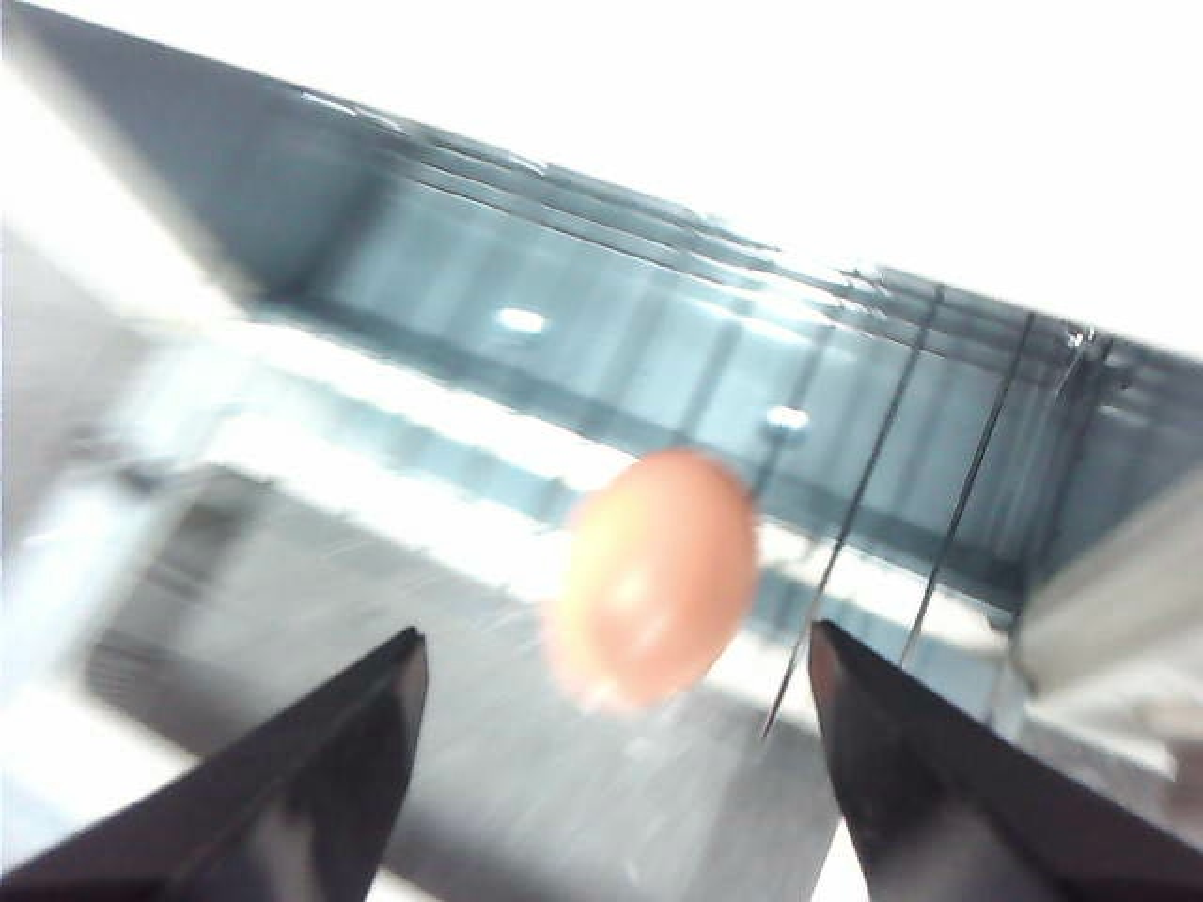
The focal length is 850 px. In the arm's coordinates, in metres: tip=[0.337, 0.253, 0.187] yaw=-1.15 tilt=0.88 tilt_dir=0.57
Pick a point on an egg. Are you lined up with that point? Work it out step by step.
Egg: pixel (690, 600)
Going straight down, the gripper lands at: (705, 788)
Error right in the image: about 0.005 m
Error up in the image: about 0.031 m
Image right, in the arm's axes = (cos(yaw), sin(yaw)) = (cos(-1.15), sin(-1.15)) = (0.408, -0.913)
Image up, in the arm's axes = (-sin(yaw), cos(yaw)) = (0.913, 0.408)
Move = error right * image right + error up * image up = 0.005 * (0.408, -0.913) + 0.031 * (0.913, 0.408) = (0.030, 0.008) m
Target = tip + move = (0.337, 0.253) + (0.030, 0.008) = (0.367, 0.261) m
Length of the move = sqrt(0.030^2 + 0.008^2) = 0.031 m
Lined up (within 0.02 m)? 0.031 >= 0.02, so no
